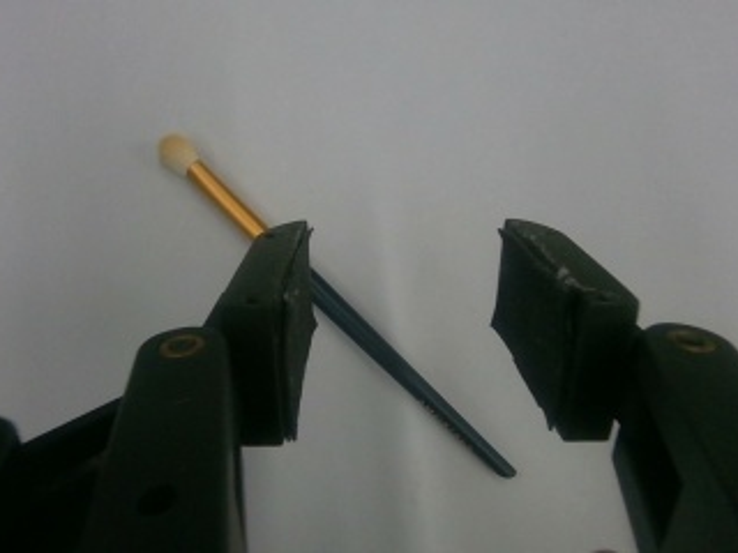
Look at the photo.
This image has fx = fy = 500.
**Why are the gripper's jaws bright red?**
The gripper's jaws aren't red; they're black or very dark.

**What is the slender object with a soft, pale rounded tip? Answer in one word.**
Brush

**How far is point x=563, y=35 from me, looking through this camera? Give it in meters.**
0.202

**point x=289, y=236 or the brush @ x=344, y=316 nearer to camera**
point x=289, y=236

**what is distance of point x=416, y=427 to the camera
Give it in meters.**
0.162

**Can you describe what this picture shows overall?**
A slim makeup brush lies diagonally on a plain, pale grey-white surface. The two dark jaws of a gripper reach in from the left and right, and the left one covers part of the brush's handle.

